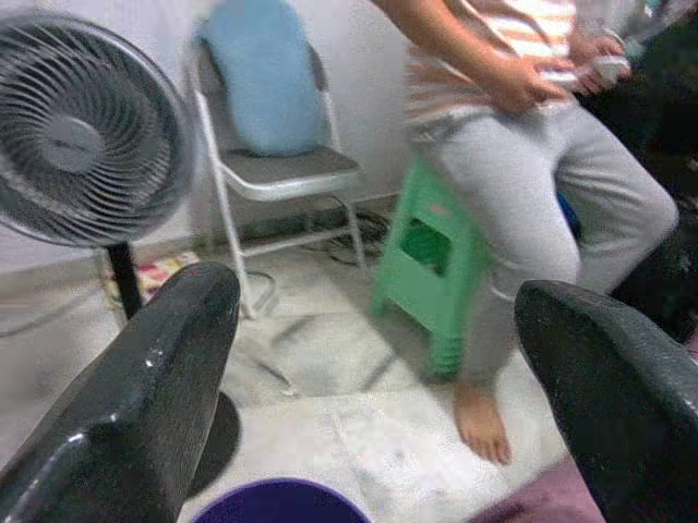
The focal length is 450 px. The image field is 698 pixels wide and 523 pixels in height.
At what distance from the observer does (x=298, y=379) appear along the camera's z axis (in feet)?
3.469

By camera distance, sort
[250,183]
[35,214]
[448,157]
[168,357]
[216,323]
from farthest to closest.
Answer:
1. [250,183]
2. [448,157]
3. [35,214]
4. [216,323]
5. [168,357]

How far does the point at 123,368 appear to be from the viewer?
0.061 m

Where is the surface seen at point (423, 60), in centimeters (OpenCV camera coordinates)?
(14.1, -40.3, 88.1)

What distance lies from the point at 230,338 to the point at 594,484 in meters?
0.075

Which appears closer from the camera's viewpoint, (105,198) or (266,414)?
(105,198)

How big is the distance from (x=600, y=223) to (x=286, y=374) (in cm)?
79.0

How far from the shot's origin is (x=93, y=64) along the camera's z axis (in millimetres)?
491

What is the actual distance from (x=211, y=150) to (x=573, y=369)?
125.0 centimetres

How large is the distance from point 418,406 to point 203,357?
1004 mm

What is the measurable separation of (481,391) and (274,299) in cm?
62.8

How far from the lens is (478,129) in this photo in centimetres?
82.7

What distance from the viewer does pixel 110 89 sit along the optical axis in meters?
0.504

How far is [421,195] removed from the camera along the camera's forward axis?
1.065 meters

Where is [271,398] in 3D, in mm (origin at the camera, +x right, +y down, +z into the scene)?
(-187, 311, 1011)

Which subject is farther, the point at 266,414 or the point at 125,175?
the point at 266,414

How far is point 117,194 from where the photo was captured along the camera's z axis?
54.1 cm

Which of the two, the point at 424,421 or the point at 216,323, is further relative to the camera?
the point at 424,421

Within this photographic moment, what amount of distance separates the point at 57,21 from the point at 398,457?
0.890 metres

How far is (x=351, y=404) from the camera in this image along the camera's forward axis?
1.007 meters

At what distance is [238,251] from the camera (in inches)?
48.27

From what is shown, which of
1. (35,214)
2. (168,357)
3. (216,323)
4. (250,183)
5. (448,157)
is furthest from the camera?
(250,183)

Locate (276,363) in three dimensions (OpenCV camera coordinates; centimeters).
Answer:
(-18.9, 25.0, 109.5)
